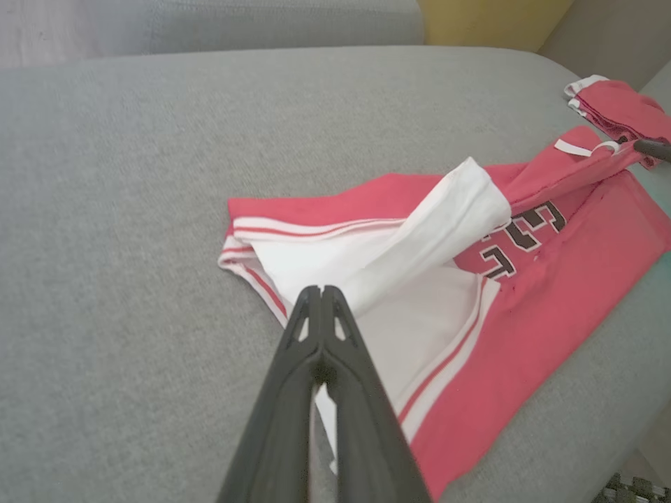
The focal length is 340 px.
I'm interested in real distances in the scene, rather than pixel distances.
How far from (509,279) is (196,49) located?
0.506 m

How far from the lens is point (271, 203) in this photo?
219 millimetres

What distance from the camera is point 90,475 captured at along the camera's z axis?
131 millimetres

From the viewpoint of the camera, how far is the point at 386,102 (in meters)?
0.339

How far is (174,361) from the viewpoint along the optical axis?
162 mm

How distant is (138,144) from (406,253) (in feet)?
0.646

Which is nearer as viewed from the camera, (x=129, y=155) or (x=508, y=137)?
(x=129, y=155)

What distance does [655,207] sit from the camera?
1.166 feet

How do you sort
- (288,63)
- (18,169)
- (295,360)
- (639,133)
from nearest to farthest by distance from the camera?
(295,360) → (18,169) → (288,63) → (639,133)

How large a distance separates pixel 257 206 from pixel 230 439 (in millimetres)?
132

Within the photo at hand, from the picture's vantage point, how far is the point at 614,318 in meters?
0.281

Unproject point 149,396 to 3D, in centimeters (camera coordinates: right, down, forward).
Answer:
(-8.7, 6.8, 15.2)

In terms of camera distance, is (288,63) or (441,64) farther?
(441,64)

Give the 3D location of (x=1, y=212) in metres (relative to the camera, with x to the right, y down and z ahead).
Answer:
(-0.189, -0.023, 0.178)

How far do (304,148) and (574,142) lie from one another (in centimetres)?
29.3

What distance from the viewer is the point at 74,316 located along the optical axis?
160 millimetres

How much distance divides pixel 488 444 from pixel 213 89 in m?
0.325

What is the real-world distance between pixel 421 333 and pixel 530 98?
1.314ft

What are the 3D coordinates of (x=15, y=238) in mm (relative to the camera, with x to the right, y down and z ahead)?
(-174, -7, 172)

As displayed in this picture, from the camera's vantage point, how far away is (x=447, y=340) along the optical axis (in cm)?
20.3

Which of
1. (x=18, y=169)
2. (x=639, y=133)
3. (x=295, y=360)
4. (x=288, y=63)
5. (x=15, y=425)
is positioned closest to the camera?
(x=295, y=360)

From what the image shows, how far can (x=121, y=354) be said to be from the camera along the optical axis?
157 mm

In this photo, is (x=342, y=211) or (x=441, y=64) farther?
(x=441, y=64)
